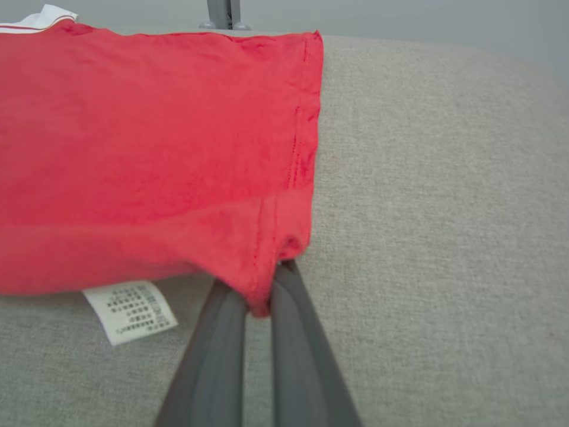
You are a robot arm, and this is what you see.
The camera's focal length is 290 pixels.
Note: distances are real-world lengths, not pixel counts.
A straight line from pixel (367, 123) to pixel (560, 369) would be 180 millimeters long.
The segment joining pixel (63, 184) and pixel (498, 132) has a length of 318 millimeters.
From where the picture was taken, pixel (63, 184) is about 170 millimeters away.
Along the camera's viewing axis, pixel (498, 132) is 234 millimeters out.
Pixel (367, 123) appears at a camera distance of 224 millimeters.
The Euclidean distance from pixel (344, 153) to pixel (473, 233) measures 93 millimeters.
